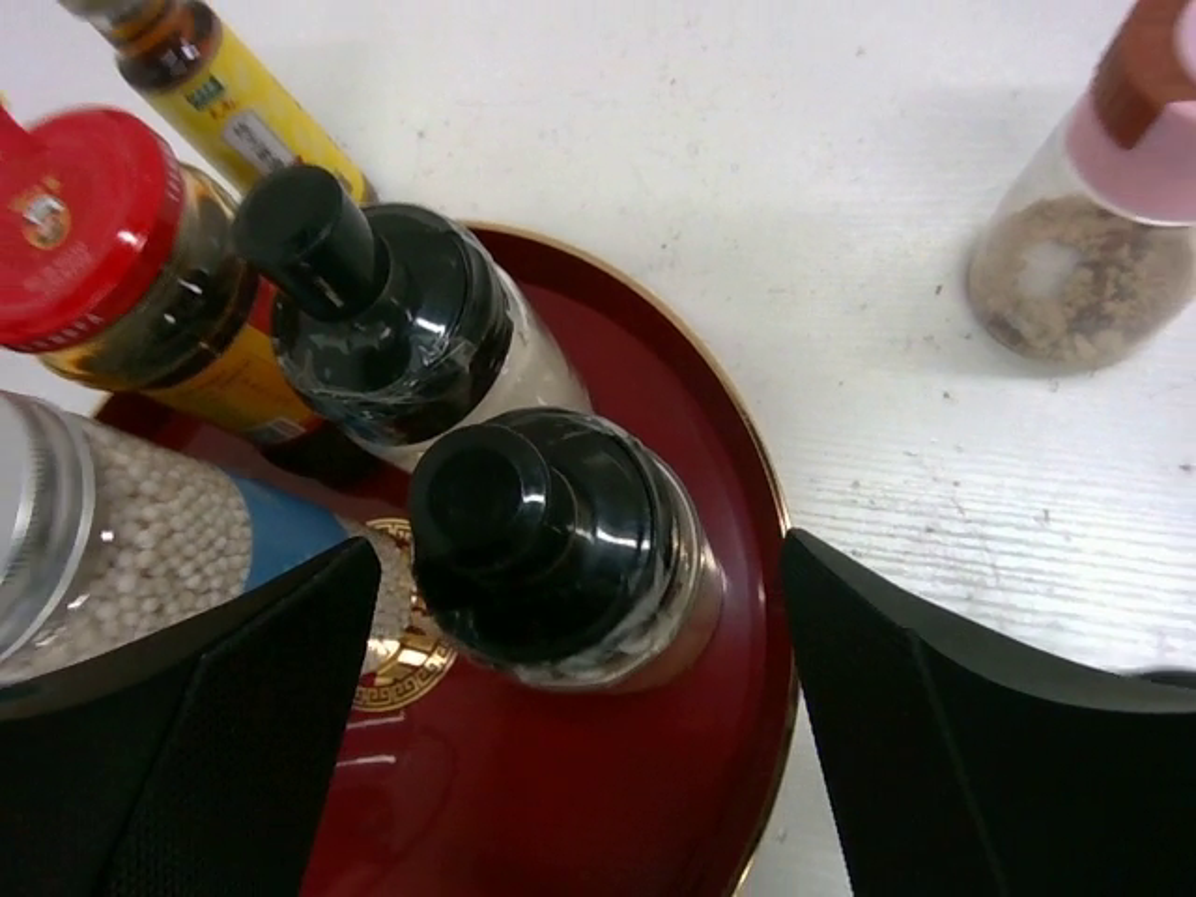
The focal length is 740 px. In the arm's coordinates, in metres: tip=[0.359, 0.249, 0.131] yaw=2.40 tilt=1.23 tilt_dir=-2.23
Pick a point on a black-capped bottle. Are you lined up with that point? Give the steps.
Black-capped bottle: at (408, 341)
Spot straight below the gripper: (576, 550)
Gap right in the image ≈ -0.037 m
Gap up in the image ≈ 0.049 m
Image right, in the arm's axes = (cos(yaw), sin(yaw)) = (cos(2.40), sin(2.40)) = (-0.737, 0.675)
Image up, in the arm's axes = (-sin(yaw), cos(yaw)) = (-0.675, -0.737)
Move = gap right * image right + gap up * image up = -0.037 * (-0.737, 0.675) + 0.049 * (-0.675, -0.737) = (-0.006, -0.061) m
Target = tip + move = (0.359, 0.249) + (-0.006, -0.061) = (0.353, 0.188) m
Length of the move = sqrt((-0.006)^2 + (-0.061)^2) = 0.061 m
Lined up (within 0.02 m)? 0.061 >= 0.02, so no
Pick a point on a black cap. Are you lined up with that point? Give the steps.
Black cap: at (301, 232)
Spot straight below the gripper: (576, 550)
Gap right in the image ≈ -0.044 m
Gap up in the image ≈ 0.057 m
Image right, in the arm's axes = (cos(yaw), sin(yaw)) = (cos(2.40), sin(2.40)) = (-0.737, 0.675)
Image up, in the arm's axes = (-sin(yaw), cos(yaw)) = (-0.675, -0.737)
Move = gap right * image right + gap up * image up = -0.044 * (-0.737, 0.675) + 0.057 * (-0.675, -0.737) = (-0.006, -0.072) m
Target = tip + move = (0.359, 0.249) + (-0.006, -0.072) = (0.353, 0.177) m
Length of the move = sqrt((-0.006)^2 + (-0.072)^2) = 0.072 m
Lined up (within 0.02 m)? 0.072 >= 0.02, so no
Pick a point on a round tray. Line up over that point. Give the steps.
Round tray: at (479, 785)
Spot straight below the gripper: (576, 550)
Gap right in the image ≈ -0.067 m
Gap up in the image ≈ -0.053 m
Image right, in the arm's axes = (cos(yaw), sin(yaw)) = (cos(2.40), sin(2.40)) = (-0.737, 0.675)
Image up, in the arm's axes = (-sin(yaw), cos(yaw)) = (-0.675, -0.737)
Move = gap right * image right + gap up * image up = -0.067 * (-0.737, 0.675) + (-0.053) * (-0.675, -0.737) = (0.085, -0.006) m
Target = tip + move = (0.359, 0.249) + (0.085, -0.006) = (0.444, 0.243) m
Length of the move = sqrt(0.085^2 + (-0.006)^2) = 0.085 m
Lined up already (within 0.02 m)? 0.085 >= 0.02, so no
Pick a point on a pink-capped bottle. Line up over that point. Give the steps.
Pink-capped bottle: at (1081, 270)
Spot straight below the gripper: (576, 550)
Gap right in the image ≈ 0.129 m
Gap up in the image ≈ 0.083 m
Image right, in the arm's axes = (cos(yaw), sin(yaw)) = (cos(2.40), sin(2.40)) = (-0.737, 0.675)
Image up, in the arm's axes = (-sin(yaw), cos(yaw)) = (-0.675, -0.737)
Move = gap right * image right + gap up * image up = 0.129 * (-0.737, 0.675) + 0.083 * (-0.675, -0.737) = (-0.151, 0.026) m
Target = tip + move = (0.359, 0.249) + (-0.151, 0.026) = (0.208, 0.275) m
Length of the move = sqrt((-0.151)^2 + 0.026^2) = 0.153 m
Lined up already (within 0.02 m)? 0.153 >= 0.02, so no
